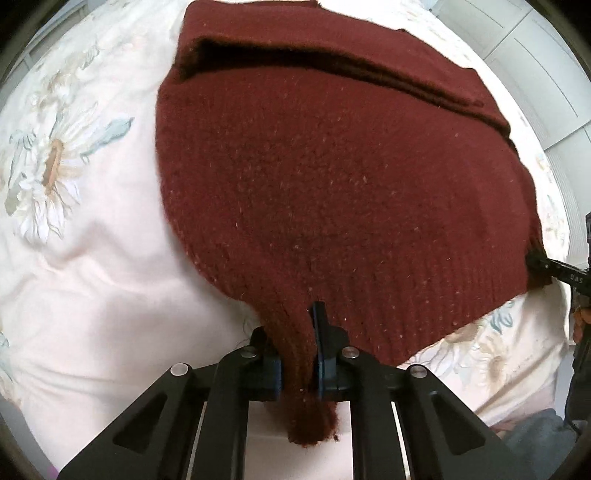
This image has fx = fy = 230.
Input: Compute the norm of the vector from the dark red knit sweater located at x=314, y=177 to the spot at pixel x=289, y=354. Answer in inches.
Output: 4.0in.
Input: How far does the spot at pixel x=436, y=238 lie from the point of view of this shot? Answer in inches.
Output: 5.7in.
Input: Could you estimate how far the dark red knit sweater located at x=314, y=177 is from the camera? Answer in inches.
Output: 5.3in.
